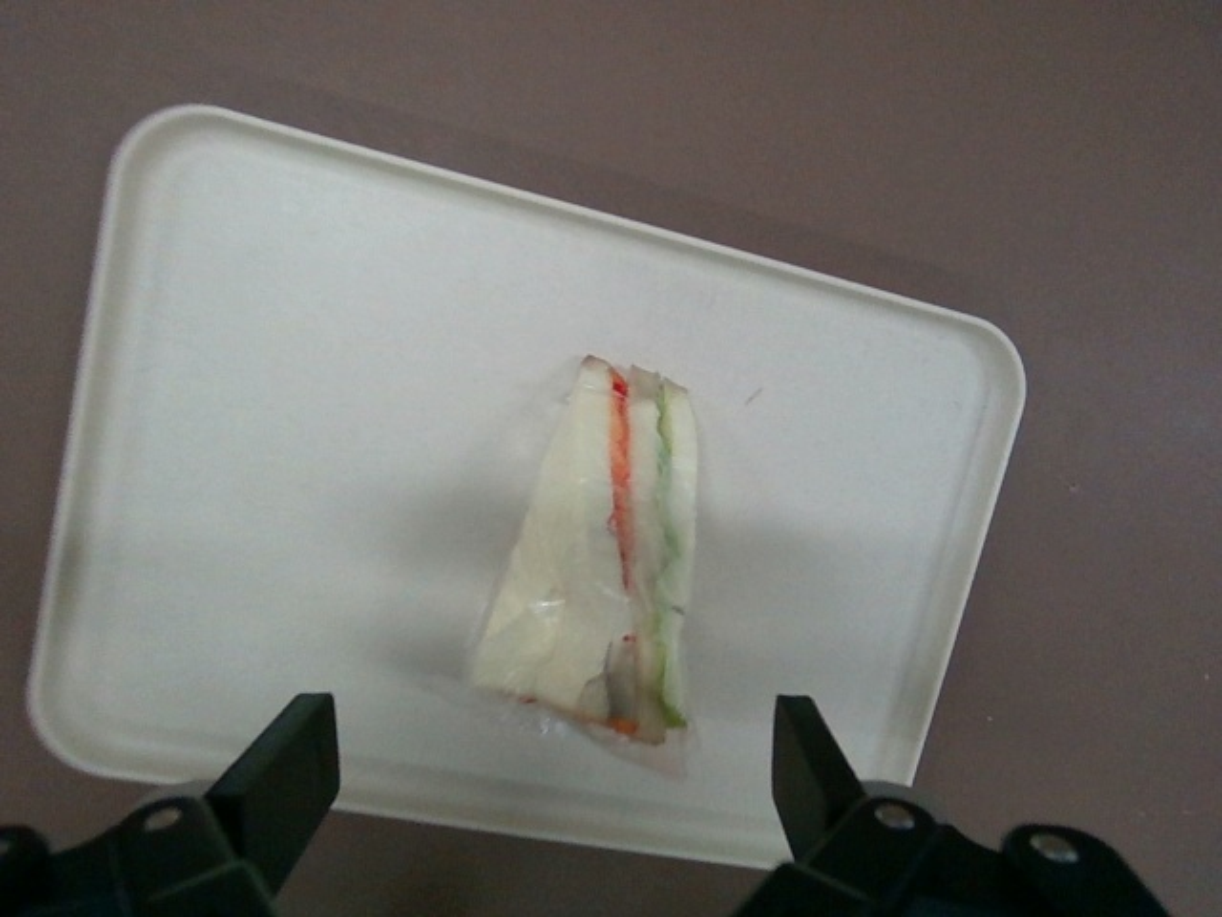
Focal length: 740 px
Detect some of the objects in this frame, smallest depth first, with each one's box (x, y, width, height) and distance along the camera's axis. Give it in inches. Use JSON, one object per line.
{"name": "white tray", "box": [31, 107, 994, 758], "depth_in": 11.7}
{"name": "wrapped sandwich", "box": [470, 357, 227, 388], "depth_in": 12.1}

